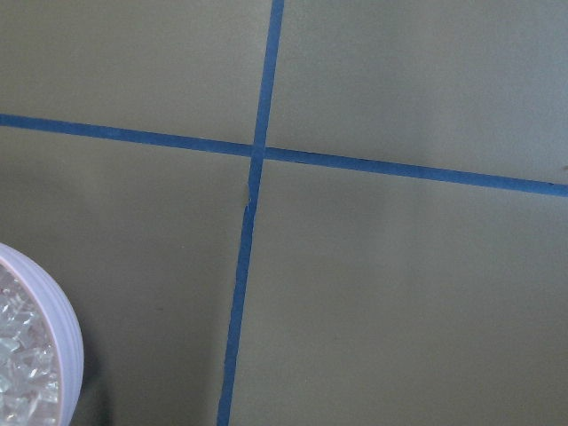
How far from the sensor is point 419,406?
33.9 cm

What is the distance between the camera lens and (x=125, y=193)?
341mm

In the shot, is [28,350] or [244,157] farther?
[244,157]

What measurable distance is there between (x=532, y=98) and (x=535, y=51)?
41mm

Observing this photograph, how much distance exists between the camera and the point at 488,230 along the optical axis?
0.344 meters

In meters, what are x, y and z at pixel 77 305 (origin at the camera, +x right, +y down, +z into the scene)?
(-0.171, 0.078, 0.338)

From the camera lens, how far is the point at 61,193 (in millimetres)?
340

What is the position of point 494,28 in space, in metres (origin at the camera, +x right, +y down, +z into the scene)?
(0.178, -0.156, 0.348)

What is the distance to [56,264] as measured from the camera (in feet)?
1.111

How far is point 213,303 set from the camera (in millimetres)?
340

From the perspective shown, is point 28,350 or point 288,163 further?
point 288,163

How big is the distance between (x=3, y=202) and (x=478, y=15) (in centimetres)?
42.9

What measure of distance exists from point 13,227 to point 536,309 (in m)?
0.441

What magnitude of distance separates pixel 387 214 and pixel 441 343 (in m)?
0.116

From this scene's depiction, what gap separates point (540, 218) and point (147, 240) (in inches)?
12.97

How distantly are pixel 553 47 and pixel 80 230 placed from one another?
0.428m

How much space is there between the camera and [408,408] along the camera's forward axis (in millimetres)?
339

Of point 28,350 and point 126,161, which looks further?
point 126,161

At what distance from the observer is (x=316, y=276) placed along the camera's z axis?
0.341 m

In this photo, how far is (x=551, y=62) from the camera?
1.140ft

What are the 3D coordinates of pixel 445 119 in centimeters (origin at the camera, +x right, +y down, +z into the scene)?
(13.5, -7.8, 34.5)
